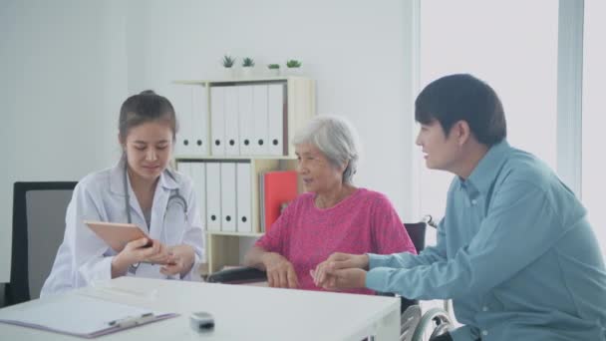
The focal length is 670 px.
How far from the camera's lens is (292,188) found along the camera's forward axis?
412 cm

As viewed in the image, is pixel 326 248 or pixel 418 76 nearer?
pixel 326 248

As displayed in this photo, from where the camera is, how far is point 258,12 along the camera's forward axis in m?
4.34

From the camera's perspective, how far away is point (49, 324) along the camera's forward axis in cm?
143

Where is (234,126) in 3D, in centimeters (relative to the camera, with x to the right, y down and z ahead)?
(-41, -26, 397)

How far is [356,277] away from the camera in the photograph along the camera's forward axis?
1890mm

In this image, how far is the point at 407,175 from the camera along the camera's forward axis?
12.9 feet

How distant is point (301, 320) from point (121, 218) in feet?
3.33

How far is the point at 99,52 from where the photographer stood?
14.9 ft

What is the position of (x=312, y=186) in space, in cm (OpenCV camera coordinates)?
(3, 6, 242)

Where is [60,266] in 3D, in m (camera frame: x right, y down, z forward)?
(-0.79, 0.31, 2.17)

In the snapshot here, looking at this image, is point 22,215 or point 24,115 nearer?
point 22,215

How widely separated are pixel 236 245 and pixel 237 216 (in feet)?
1.50

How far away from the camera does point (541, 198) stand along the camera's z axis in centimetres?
164

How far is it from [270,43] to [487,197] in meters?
2.74

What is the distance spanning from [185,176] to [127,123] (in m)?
0.30

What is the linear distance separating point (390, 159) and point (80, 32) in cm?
220

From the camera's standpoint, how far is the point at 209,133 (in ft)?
13.3

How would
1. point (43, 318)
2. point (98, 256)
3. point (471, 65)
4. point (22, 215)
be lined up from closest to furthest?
point (43, 318) < point (98, 256) < point (22, 215) < point (471, 65)

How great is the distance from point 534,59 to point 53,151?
2.90 metres

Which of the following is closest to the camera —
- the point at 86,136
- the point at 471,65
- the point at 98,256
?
the point at 98,256

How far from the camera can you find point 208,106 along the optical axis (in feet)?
13.3

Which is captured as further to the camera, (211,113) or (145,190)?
(211,113)
